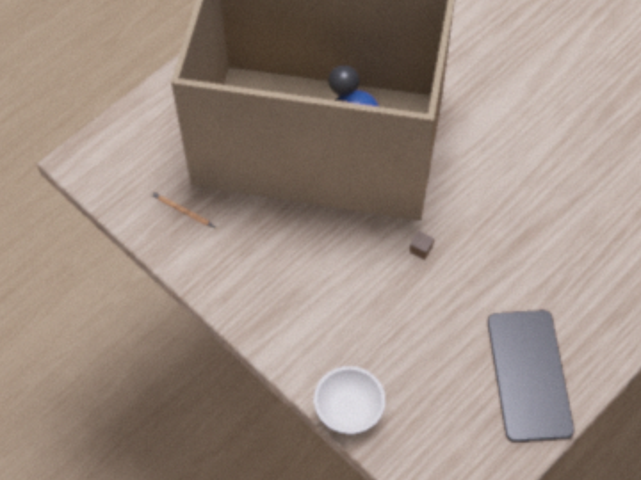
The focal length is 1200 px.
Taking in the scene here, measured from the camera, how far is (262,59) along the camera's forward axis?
1.607 m

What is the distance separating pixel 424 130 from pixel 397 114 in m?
0.039

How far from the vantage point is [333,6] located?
58.49 inches

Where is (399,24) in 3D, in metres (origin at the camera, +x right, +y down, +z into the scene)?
(0.099, -0.269, 1.492)

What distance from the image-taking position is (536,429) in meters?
1.371

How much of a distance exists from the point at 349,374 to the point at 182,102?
0.371 m

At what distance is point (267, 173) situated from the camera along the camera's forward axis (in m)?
1.486

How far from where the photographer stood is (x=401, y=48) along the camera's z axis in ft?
5.033

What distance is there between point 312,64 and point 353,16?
0.122 metres

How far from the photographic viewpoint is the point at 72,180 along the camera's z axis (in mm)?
1552

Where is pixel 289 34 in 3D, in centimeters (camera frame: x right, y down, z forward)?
(-4.0, -26.7, 155.0)

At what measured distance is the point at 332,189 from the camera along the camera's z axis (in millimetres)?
1490

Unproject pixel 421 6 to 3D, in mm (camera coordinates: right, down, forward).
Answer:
(122, -284, 1457)

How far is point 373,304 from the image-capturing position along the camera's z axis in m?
1.459

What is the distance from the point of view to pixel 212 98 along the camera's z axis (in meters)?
1.367
